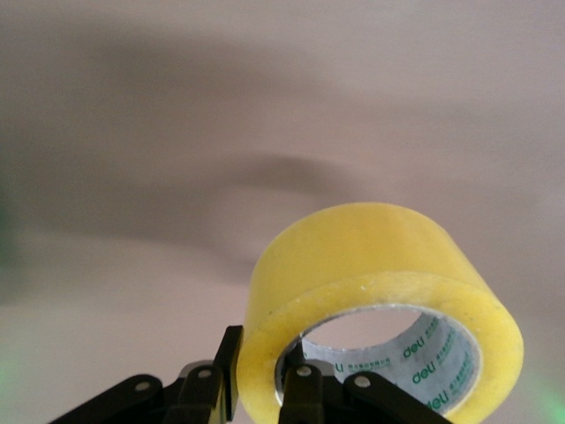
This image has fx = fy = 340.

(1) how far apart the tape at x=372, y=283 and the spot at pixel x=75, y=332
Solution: 33.1cm
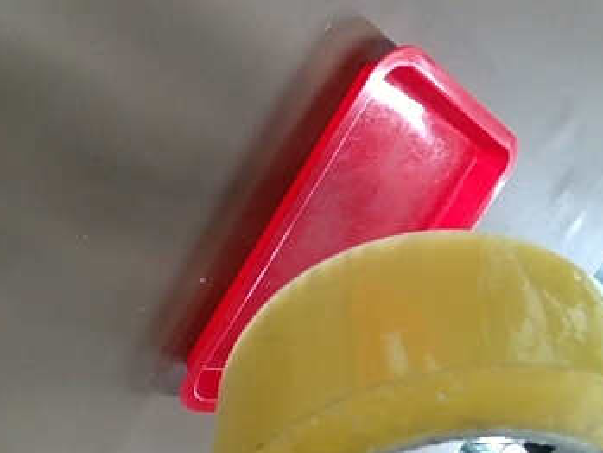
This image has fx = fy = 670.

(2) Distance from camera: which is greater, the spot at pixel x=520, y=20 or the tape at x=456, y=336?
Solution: the spot at pixel x=520, y=20
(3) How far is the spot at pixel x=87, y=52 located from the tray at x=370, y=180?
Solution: 28.5cm
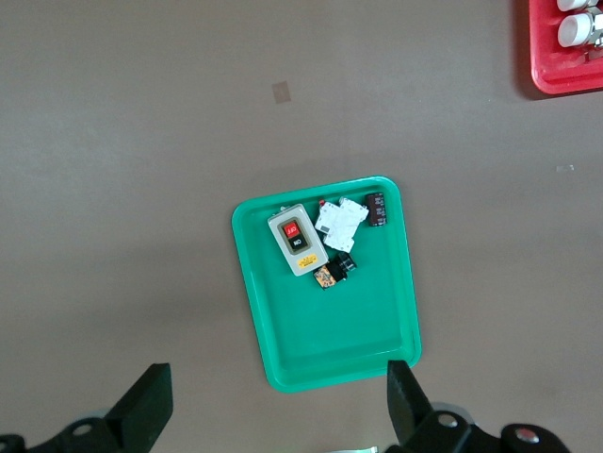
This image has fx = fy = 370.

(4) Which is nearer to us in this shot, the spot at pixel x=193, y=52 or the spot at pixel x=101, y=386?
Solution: the spot at pixel x=193, y=52
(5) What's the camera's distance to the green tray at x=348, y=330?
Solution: 62.7cm
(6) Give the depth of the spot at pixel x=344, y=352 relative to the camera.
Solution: 63.4cm
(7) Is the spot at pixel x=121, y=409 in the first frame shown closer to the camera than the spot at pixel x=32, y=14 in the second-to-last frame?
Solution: yes
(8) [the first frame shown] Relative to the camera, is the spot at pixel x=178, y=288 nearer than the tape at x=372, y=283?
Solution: no
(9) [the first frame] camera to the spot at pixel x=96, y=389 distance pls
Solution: 37.9cm
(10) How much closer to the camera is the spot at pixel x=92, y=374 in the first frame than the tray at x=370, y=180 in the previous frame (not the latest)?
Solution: 22.0cm
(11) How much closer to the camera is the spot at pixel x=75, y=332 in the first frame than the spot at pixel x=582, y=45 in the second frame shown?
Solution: 38.5cm
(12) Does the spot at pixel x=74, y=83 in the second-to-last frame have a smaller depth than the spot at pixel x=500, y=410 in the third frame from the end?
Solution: yes
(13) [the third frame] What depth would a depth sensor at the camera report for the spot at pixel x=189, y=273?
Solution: 60.2cm
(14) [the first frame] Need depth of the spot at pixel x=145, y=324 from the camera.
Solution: 32.6cm
